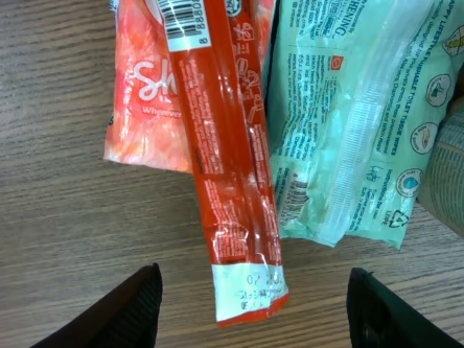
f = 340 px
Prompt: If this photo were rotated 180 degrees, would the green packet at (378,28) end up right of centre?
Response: No.

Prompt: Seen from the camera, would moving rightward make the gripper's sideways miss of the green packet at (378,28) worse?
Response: No.

